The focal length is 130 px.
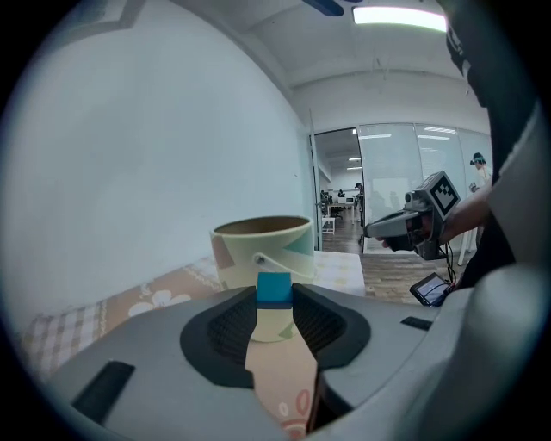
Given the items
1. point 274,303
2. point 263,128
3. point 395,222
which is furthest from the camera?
point 263,128

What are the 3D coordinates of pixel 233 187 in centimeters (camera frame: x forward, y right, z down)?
(72.0, -24.8, -18.9)

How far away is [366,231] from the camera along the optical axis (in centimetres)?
22.6

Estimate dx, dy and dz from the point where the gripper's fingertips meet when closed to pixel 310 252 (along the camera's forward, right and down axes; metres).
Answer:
(0.063, 0.039, -0.008)

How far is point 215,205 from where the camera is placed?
24.05 inches

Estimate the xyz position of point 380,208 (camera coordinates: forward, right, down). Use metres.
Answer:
(2.120, 2.007, -0.228)

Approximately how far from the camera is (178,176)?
44.1 centimetres

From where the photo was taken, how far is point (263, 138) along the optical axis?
3.260 feet

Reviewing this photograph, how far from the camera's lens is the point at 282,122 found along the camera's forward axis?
140.4 cm

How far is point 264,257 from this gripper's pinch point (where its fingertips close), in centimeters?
3.8

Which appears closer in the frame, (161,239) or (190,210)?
(161,239)

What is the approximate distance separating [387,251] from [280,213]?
8.141 ft

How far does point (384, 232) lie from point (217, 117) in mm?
882

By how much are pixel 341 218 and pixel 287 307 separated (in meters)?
5.598

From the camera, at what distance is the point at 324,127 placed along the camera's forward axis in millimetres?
2193

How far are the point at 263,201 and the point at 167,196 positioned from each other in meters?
0.668

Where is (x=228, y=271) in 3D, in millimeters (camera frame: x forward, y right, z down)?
(158, -63, 68)

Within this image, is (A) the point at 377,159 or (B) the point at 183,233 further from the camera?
(A) the point at 377,159

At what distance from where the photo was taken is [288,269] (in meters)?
0.149

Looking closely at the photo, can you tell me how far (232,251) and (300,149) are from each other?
7.357ft

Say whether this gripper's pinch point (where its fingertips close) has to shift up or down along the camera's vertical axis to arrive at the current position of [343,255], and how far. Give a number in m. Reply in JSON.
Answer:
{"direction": "down", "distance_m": 0.080}

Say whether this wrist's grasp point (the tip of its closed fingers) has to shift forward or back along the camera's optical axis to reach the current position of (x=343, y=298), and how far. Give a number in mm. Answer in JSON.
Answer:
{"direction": "back", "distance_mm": 39}

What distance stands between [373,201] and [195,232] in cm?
280.2

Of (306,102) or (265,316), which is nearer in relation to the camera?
(265,316)

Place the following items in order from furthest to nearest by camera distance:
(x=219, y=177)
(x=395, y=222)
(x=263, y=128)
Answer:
(x=263, y=128)
(x=219, y=177)
(x=395, y=222)

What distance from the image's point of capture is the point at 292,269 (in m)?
0.151

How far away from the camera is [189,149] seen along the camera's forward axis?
0.471 m
